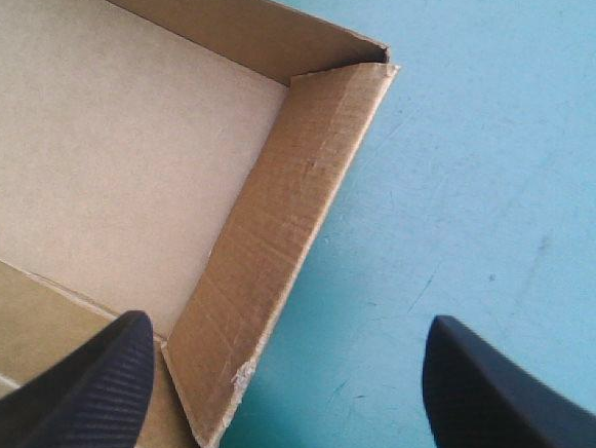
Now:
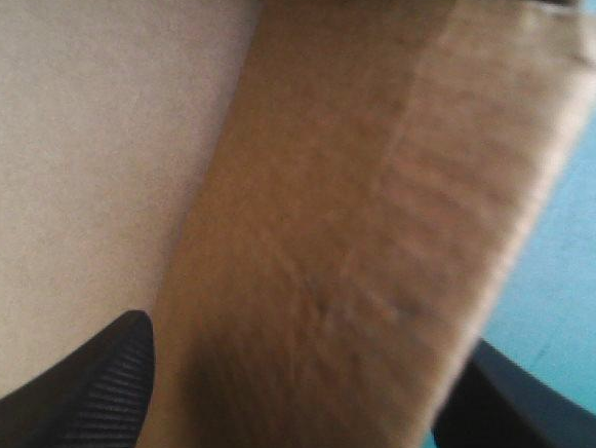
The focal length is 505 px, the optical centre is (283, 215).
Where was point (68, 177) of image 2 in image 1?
[178, 166]
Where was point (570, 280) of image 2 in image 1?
[451, 240]
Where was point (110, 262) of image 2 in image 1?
[194, 215]
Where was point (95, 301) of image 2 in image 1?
[182, 238]
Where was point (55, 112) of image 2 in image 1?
[177, 132]
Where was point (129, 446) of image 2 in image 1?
on the gripper
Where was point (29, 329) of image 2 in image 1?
[140, 253]
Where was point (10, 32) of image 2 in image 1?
[161, 91]
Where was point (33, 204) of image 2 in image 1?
[156, 181]
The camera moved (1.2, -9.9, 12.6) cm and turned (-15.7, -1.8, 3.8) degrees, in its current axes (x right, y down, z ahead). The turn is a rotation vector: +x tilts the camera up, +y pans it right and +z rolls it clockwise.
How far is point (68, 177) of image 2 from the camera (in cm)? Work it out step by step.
In image 1: (178, 166)
Lens distortion: small
With the camera's turn undone = (178, 166) rotated by (15.7, 1.8, -3.8) degrees = (180, 27)
Shift in y = 27 − 177 = -150 px
Pixels from centre = 27 − 215 = -188 px
Depth = (focal length × move down − pixels from centre × move ahead) ÷ shift = (505 × (-9.9) − (-188) × 12.6) ÷ (-150) = (-4999.5 − (-2368.8)) ÷ (-150) = -2630.7 ÷ (-150) = 17.5 cm
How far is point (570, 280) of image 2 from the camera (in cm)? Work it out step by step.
In image 1: (451, 240)
Lens distortion: small
With the camera's turn undone = (451, 240) rotated by (15.7, 1.8, -3.8) degrees = (470, 87)
Shift in y = 87 − 280 = -193 px
Pixels from centre = 87 − 215 = -128 px
Depth = (focal length × move down − pixels from centre × move ahead) ÷ shift = (505 × (-9.9) − (-128) × 12.6) ÷ (-193) = (-4999.5 − (-1612.8)) ÷ (-193) = -3386.7 ÷ (-193) = 17.5 cm
